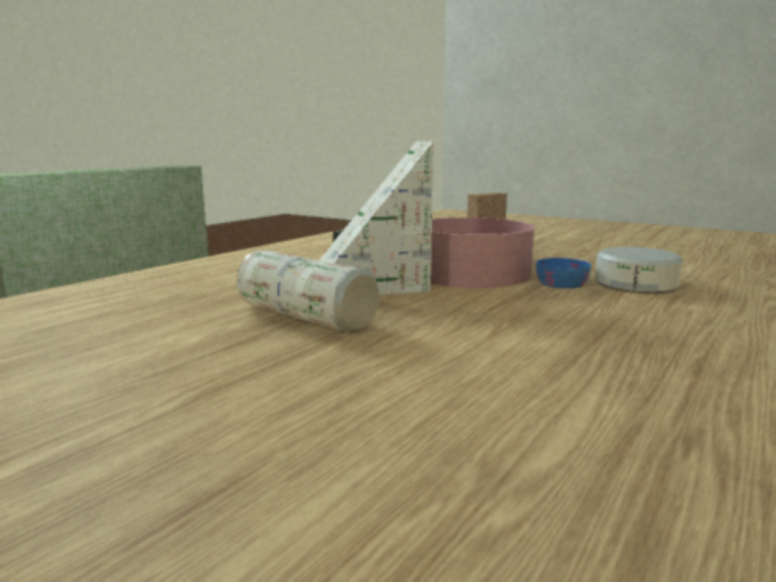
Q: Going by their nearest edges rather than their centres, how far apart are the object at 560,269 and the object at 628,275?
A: 7 millimeters
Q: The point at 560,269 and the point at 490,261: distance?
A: 72 millimeters
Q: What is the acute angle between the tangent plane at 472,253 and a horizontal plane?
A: 90°
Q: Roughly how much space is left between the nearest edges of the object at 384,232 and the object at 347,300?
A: 19 millimeters
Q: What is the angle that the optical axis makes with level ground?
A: 15°
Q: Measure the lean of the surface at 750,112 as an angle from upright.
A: 0°
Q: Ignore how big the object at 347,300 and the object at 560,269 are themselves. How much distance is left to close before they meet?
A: 217 millimeters
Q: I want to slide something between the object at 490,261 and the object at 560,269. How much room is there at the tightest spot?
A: 7 millimeters
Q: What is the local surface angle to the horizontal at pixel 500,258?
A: 90°
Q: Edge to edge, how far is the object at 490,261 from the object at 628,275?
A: 69 millimeters
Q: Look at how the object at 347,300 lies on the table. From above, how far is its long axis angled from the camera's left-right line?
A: 40°
